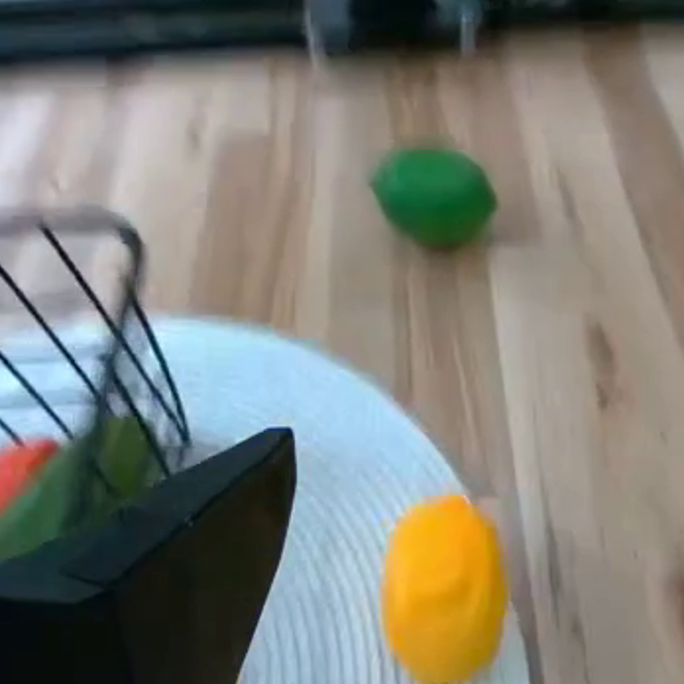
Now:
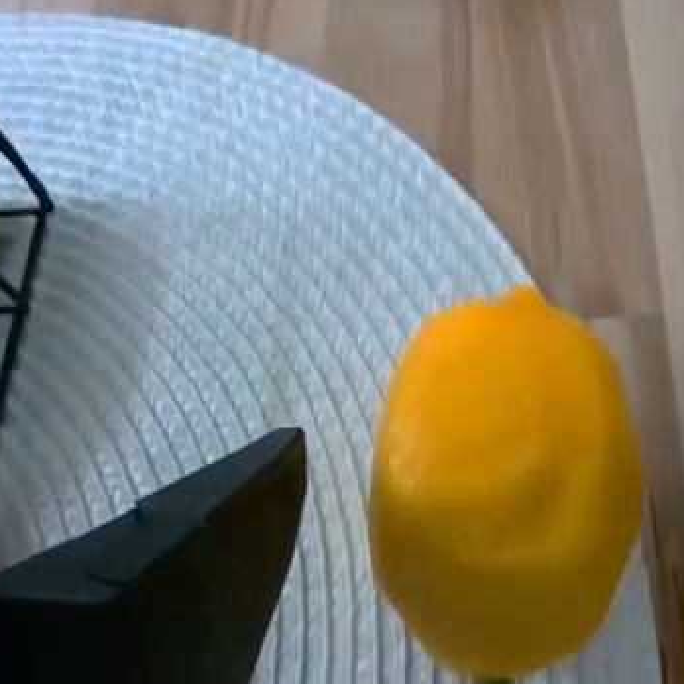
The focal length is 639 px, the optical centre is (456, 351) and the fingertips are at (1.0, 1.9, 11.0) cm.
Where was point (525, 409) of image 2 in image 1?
[454, 551]
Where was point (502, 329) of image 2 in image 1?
[444, 515]
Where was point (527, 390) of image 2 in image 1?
[450, 545]
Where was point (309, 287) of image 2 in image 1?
[339, 491]
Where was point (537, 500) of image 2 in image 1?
[459, 593]
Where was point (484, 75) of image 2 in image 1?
[424, 360]
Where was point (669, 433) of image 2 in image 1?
[522, 561]
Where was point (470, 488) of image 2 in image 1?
[429, 592]
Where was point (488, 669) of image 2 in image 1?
[440, 678]
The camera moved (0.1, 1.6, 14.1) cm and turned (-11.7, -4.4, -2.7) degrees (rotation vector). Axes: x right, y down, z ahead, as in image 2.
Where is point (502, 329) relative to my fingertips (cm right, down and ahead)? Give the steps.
Same point in image 1: (444, 515)
Lens distortion: small
With the camera's turn undone = (444, 515) rotated by (11.7, 4.4, 2.7) degrees = (488, 382)
Shift in y = 382 − 329 = 53 px
Pixels from centre = 382 − 351 = 31 px
Depth = (focal length × move down − pixels from centre × move ahead) ÷ shift = (639 × 1.6 − 31 × 14.1) ÷ 53 = (1022.4 − 437.1) ÷ 53 = 585.3 ÷ 53 = 11.0 cm
Right of the camera = (x − centre x) × depth ÷ focal length = (502 − 456) × 11.0 ÷ 639 = 0.8 cm
Down from the camera = (y − centre y) × depth ÷ focal length = (329 − 351) × 11.0 ÷ 639 = -0.4 cm
Offset = (right, down, depth) − fingertips = (0.8, -0.4, 11.0) − (1.0, 1.9, 11.0) = (-0.2, -2.3, 0.0) cm
Between the fingers? no
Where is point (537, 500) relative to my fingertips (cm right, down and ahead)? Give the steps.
Same point in image 1: (459, 593)
Lens distortion: small
With the camera's turn undone = (459, 593) rotated by (11.7, 4.4, 2.7) degrees = (499, 454)
Shift in y = 454 − 500 = -46 px
Pixels from centre = 454 − 351 = 103 px
Depth = (focal length × move down − pixels from centre × move ahead) ÷ shift = (639 × 1.6 − 103 × 14.1) ÷ (-46) = (1022.4 − 1452.3) ÷ (-46) = -429.9 ÷ (-46) = 9.3 cm
Right of the camera = (x − centre x) × depth ÷ focal length = (537 − 456) × 9.3 ÷ 639 = 1.2 cm
Down from the camera = (y − centre y) × depth ÷ focal length = (500 − 351) × 9.3 ÷ 639 = 2.2 cm
Offset = (right, down, depth) − fingertips = (1.2, 2.2, 9.3) − (1.0, 1.9, 11.0) = (0.2, 0.3, -1.7) cm
Between the fingers? yes
